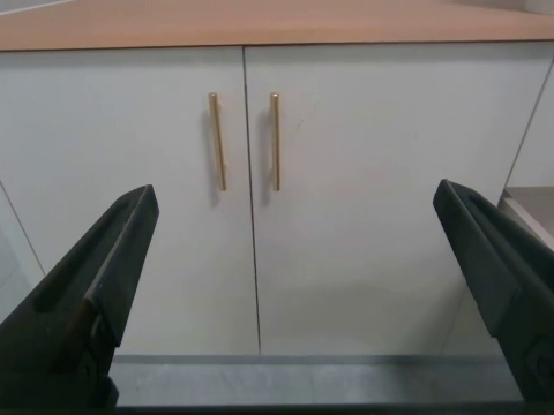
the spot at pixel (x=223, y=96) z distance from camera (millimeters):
509
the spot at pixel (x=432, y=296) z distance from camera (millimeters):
737
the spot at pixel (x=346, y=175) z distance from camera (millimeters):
582
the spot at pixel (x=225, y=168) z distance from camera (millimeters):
568
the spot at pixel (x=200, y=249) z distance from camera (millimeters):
657
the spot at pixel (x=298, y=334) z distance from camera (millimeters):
794
